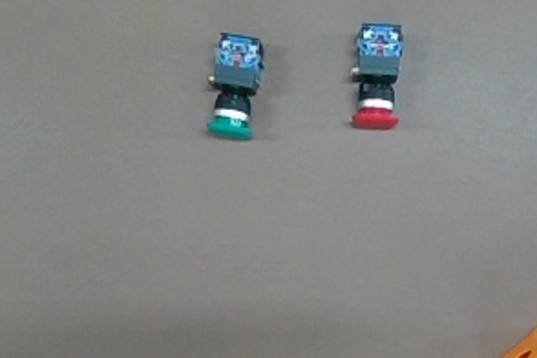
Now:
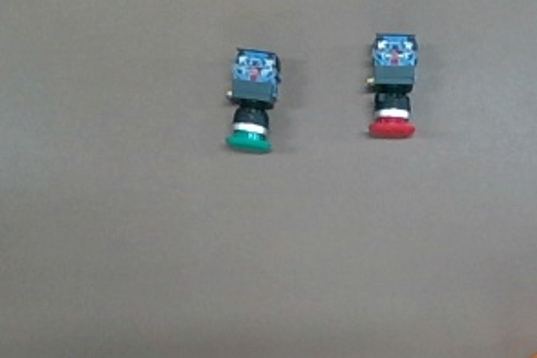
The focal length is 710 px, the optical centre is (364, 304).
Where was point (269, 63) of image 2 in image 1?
[253, 48]
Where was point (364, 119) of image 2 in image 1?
[347, 109]
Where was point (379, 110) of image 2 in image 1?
[362, 100]
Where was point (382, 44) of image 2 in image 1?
[368, 34]
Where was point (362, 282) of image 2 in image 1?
[341, 272]
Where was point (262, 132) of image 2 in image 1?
[243, 119]
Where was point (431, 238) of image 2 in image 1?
[412, 230]
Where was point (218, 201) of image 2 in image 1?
[197, 188]
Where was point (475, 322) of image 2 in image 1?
[454, 315]
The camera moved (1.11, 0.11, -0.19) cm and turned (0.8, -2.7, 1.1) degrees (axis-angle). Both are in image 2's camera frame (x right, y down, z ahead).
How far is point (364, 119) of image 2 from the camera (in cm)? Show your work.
In image 1: (347, 109)
Lens distortion: small
Without the rotation = (347, 109) rotated by (-0.8, 2.7, -1.1) degrees = (377, 120)
Disparity in x = 377 - 364 = 13 px
Pixels from centre = 377 - 364 = 13 px
Depth = (focal length * move right - pixels from centre * move ahead) / disparity = (710 * 1.11 - 13 * (-0.19)) / 13 = (788.1 - (-2.47)) / 13 = 790.57 / 13 = 60.8 cm
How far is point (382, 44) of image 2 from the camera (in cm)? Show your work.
In image 1: (368, 34)
Lens distortion: small
Without the rotation = (368, 34) rotated by (-0.8, 2.7, -1.1) degrees = (396, 45)
Disparity in x = 396 - 382 = 14 px
Pixels from centre = 396 - 364 = 32 px
Depth = (focal length * move right - pixels from centre * move ahead) / disparity = (710 * 1.11 - 32 * (-0.19)) / 14 = (788.1 - (-6.08)) / 14 = 794.18 / 14 = 56.7 cm
